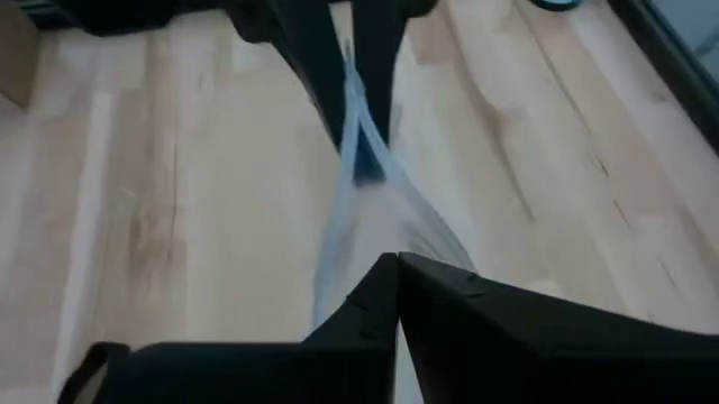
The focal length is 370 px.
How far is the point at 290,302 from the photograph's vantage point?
25.8 centimetres

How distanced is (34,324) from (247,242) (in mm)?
154

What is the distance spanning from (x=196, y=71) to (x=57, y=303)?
0.227 metres

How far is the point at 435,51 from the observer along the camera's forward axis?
361 millimetres

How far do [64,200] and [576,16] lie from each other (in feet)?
1.697

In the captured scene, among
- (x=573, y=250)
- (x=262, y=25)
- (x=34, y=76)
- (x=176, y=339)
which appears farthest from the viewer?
(x=34, y=76)

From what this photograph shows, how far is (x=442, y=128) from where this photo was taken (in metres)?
0.321

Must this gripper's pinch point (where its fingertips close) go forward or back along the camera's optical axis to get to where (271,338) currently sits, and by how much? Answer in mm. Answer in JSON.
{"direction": "forward", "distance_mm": 138}

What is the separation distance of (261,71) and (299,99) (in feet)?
0.172

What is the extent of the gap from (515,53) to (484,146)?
12.0cm

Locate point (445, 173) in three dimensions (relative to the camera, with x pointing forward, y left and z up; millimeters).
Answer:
(302, -70, 25)

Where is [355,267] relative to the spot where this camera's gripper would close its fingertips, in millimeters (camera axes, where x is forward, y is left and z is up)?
(156, 15, -28)

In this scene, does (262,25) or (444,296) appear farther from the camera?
(262,25)

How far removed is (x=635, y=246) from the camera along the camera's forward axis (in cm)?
27.6

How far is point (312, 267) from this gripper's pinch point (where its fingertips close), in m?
0.168

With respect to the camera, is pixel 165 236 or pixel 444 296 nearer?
pixel 444 296

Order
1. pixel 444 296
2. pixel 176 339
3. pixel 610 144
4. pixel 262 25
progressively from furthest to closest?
pixel 610 144, pixel 176 339, pixel 262 25, pixel 444 296

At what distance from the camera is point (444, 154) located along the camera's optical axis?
12.21 inches

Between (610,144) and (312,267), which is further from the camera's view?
(610,144)

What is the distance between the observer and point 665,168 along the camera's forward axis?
30.5 cm

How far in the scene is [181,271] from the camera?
26.7 cm

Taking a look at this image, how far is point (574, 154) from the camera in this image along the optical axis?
1.019 ft

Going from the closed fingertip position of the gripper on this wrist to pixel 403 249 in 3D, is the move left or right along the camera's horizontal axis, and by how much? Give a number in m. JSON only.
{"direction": "right", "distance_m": 0.021}

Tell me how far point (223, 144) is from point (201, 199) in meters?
0.054

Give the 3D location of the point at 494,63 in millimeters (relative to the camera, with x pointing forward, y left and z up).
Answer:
(354, -131, 138)

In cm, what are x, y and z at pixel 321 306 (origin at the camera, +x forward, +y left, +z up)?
(25.6, 2.8, -7.3)

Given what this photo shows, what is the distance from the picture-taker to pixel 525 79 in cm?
34.6
